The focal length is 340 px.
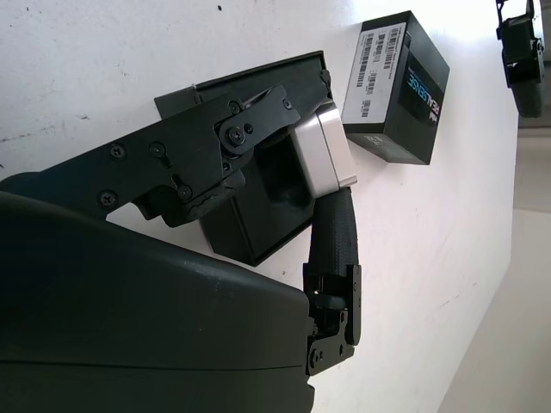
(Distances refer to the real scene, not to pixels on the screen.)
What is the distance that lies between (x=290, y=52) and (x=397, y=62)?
79mm

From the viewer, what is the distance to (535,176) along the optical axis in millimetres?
1221

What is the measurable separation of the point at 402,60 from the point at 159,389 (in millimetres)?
247

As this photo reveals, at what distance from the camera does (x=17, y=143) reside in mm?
125

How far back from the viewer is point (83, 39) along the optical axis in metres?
0.133

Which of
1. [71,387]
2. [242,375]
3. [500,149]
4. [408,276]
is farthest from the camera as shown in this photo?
[500,149]

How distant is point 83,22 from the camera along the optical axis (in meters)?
0.133

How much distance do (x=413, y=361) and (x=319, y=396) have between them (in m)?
0.197

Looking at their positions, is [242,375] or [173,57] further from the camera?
[173,57]

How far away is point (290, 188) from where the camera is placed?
0.174 metres

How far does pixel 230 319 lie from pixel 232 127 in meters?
0.048

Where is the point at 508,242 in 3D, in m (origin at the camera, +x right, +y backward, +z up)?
(0.464, -0.689, -0.072)

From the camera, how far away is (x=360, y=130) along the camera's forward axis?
0.247 meters

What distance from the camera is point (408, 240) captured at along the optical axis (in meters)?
0.370

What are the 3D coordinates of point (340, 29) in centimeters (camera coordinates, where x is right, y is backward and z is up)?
(4.2, -24.3, 12.8)

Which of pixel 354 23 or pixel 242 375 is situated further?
pixel 354 23

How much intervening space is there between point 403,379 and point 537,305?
2.313 ft

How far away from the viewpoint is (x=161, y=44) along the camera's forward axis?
0.508 feet

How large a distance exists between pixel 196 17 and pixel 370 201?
0.671 feet

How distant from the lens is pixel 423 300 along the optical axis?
1.386 ft

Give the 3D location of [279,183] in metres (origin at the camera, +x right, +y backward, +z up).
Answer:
(-0.002, -0.168, 0.012)

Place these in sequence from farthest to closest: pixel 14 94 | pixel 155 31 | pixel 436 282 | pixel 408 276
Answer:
pixel 436 282 > pixel 408 276 > pixel 155 31 > pixel 14 94

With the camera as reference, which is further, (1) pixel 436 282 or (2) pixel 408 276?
(1) pixel 436 282
